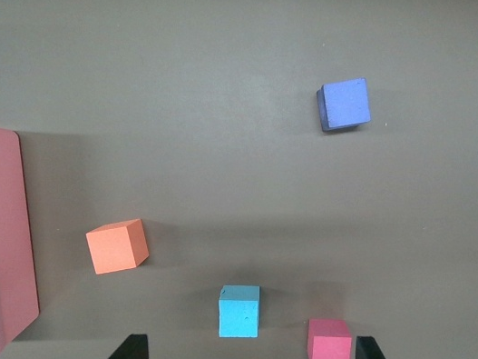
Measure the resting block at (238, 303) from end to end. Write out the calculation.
Real span ~ 7.8 cm
Edge pixels: (238, 285), (238, 336)
Apparent span = 336 - 285 = 51 px
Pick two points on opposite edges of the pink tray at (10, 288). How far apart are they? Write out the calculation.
Real span ~ 30.0 cm
Edge pixels: (10, 132), (10, 341)
Apparent span = 341 - 132 = 209 px
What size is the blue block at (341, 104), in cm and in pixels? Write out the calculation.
Real span ~ 6.8 cm
Edge pixels: (319, 108), (368, 100)
Apparent span = sqrt((368 - 319)**2 + (108 - 100)**2) = 50 px
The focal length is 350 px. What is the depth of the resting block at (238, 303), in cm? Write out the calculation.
Distance from the camera = focal length * real span / apparent span = 350 * 7.8 / 51 = 53.5 cm
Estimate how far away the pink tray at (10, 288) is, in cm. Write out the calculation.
Distance from the camera = focal length * real span / apparent span = 350 * 30.0 / 209 = 50.2 cm
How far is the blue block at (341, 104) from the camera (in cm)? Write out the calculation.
Distance from the camera = focal length * real span / apparent span = 350 * 6.8 / 50 = 47.6 cm
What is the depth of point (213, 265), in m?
0.570
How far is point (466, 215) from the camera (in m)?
0.568
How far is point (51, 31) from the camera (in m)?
0.504
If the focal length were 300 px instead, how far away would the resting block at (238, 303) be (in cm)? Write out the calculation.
Distance from the camera = focal length * real span / apparent span = 300 * 7.8 / 51 = 45.9 cm
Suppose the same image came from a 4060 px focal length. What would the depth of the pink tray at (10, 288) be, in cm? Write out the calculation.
Distance from the camera = focal length * real span / apparent span = 4060 * 30.0 / 209 = 582.8 cm
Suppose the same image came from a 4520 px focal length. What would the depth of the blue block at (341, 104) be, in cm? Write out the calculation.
Distance from the camera = focal length * real span / apparent span = 4520 * 6.8 / 50 = 614.7 cm
